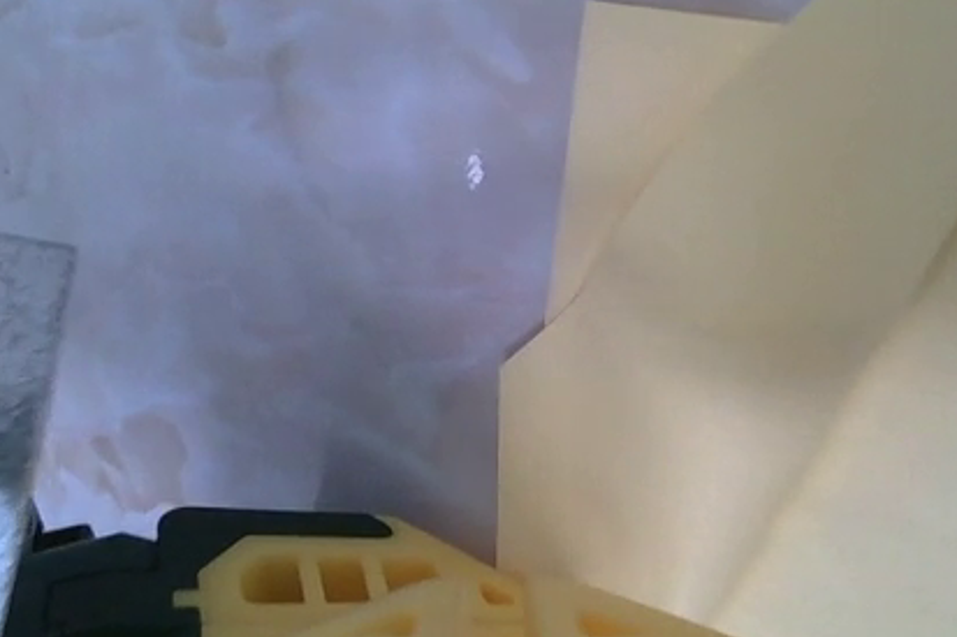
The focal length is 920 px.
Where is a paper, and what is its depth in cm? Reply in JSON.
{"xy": [668, 411], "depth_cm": 13.7}
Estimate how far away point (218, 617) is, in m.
0.13
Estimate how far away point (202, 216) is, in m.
0.19
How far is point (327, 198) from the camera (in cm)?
16.8
